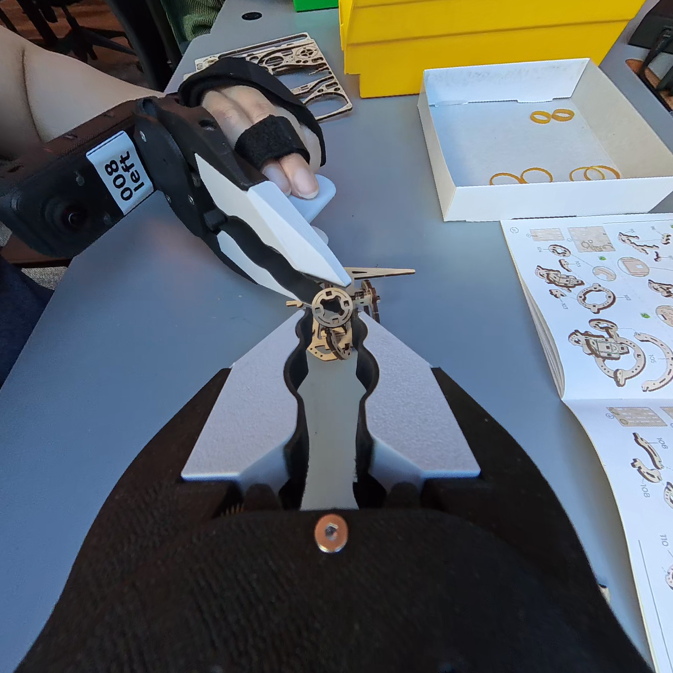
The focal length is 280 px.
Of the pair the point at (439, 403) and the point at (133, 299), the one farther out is the point at (133, 299).
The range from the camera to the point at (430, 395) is 8.4cm.
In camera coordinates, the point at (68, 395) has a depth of 19.5cm.
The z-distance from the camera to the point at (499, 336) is 19.8cm.
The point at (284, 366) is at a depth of 9.5cm.
